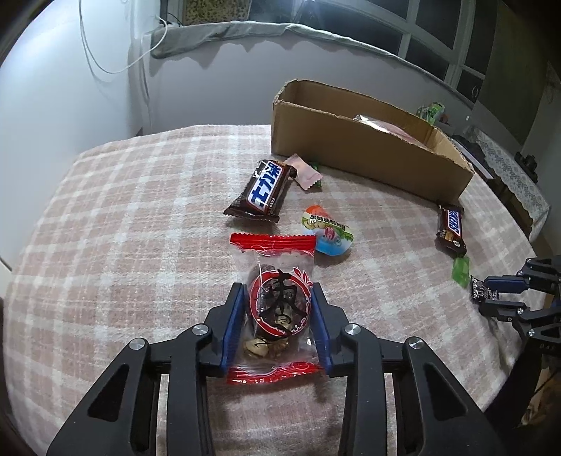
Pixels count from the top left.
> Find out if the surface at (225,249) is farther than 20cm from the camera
no
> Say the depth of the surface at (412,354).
5.8cm
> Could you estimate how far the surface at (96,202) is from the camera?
16.3cm
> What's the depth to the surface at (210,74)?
49.7cm
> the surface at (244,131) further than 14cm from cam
yes
